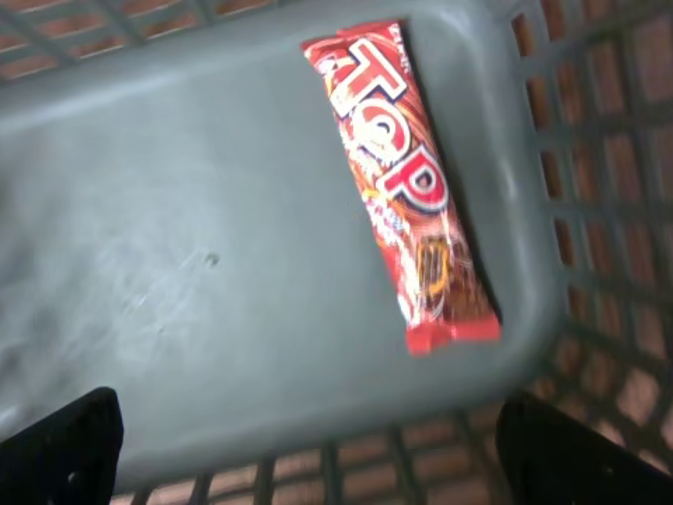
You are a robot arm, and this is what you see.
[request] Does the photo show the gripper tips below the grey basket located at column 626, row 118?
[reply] Yes.
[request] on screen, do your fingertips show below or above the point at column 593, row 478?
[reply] Above.
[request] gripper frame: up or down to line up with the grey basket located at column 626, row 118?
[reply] Up.
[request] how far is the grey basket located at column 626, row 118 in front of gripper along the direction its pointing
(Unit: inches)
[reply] Roughly 4.6 in.
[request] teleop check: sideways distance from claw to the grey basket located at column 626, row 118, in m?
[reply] 0.129 m to the right.
